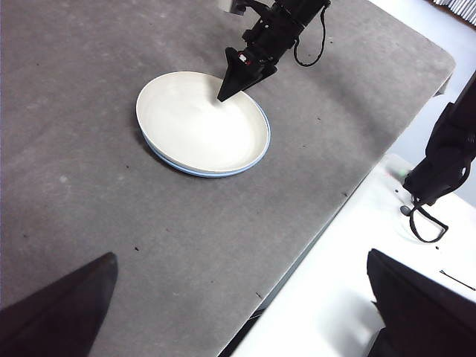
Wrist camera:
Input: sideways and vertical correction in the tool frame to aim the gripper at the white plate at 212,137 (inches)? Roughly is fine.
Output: left by 2 in and down by 2 in
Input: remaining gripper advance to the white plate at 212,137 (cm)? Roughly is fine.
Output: ~41 cm
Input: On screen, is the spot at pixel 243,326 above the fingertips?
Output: no
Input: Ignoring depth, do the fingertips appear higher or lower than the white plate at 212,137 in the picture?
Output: lower
